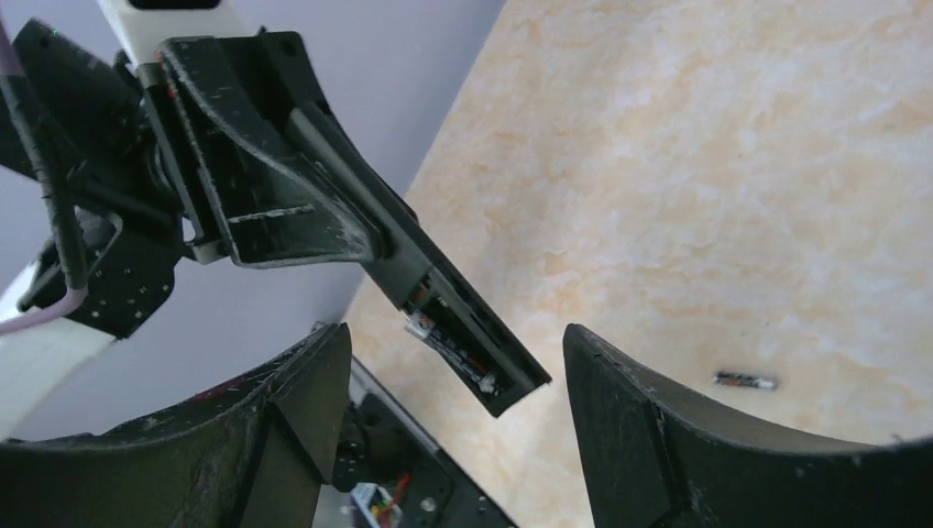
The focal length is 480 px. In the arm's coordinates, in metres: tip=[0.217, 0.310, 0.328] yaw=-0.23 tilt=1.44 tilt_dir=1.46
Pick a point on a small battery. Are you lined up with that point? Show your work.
Small battery: at (724, 378)
Going straight down, the gripper lands at: (520, 363)
Error right in the picture ≈ 0.019 m
Error up in the picture ≈ 0.054 m (as if seen from straight overhead; perspective puts the point's pixel below the landing spot)
Picture right, in the arm's axes = (cos(yaw), sin(yaw)) = (cos(-0.23), sin(-0.23)) = (0.974, -0.228)
Picture up, in the arm's axes = (-sin(yaw), cos(yaw)) = (0.228, 0.974)
Move = error right * picture right + error up * picture up = 0.019 * (0.974, -0.228) + 0.054 * (0.228, 0.974) = (0.031, 0.048) m
Target = tip + move = (0.217, 0.310) + (0.031, 0.048) = (0.248, 0.358) m
Length of the move = sqrt(0.031^2 + 0.048^2) = 0.057 m
Lined up (within 0.02 m)? 0.057 >= 0.02, so no
